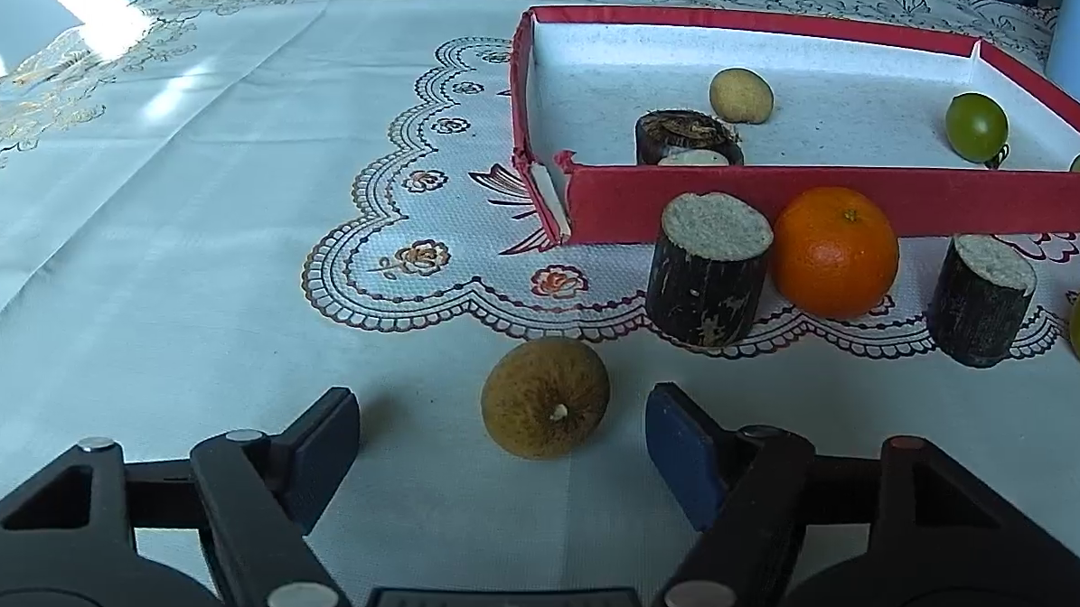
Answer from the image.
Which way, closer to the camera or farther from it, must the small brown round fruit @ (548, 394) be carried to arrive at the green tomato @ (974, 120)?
farther
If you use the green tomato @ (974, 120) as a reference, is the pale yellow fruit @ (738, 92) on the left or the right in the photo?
left
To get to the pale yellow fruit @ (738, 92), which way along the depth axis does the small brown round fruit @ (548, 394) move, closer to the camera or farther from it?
farther
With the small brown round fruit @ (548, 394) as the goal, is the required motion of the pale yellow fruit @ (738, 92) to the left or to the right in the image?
left
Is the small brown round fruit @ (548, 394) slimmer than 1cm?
no
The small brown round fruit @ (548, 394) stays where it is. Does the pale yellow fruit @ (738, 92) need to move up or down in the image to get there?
down
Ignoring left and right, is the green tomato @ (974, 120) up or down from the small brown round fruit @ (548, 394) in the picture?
up
